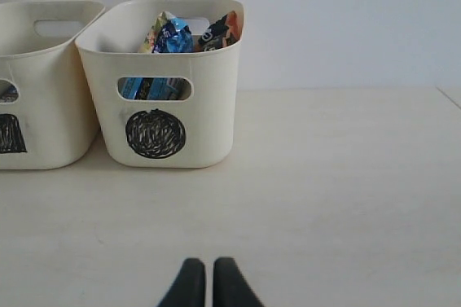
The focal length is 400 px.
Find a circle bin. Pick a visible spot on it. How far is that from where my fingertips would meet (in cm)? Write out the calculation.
Where the fingertips would meet: at (212, 285), depth ≈ 12.0 cm
Circle bin: at (208, 122), depth ≈ 44.0 cm
Forward = object depth - fingertip depth = 44.0 - 12.0 = 32.0 cm
Right of the fingertips ≈ -0.6 cm
Down from the fingertips ≈ -9.4 cm
Straight-line distance = √(forward² + right² + down²) = √(32.0² + (-0.6)² + (-9.4)²) = 33.4 cm
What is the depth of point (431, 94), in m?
0.64
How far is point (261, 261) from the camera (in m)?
0.36
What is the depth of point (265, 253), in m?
0.37
